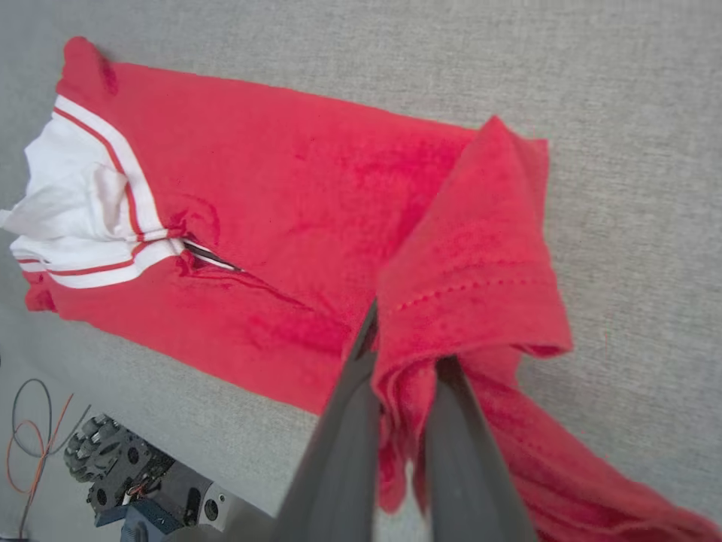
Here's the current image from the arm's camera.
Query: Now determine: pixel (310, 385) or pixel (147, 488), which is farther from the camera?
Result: pixel (147, 488)
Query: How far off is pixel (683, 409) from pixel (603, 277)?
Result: 5.6 cm
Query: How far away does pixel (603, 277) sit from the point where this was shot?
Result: 13.7 cm
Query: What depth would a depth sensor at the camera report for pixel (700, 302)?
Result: 12.4 cm
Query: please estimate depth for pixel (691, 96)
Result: 12.5 cm
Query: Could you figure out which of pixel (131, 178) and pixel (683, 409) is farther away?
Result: pixel (131, 178)
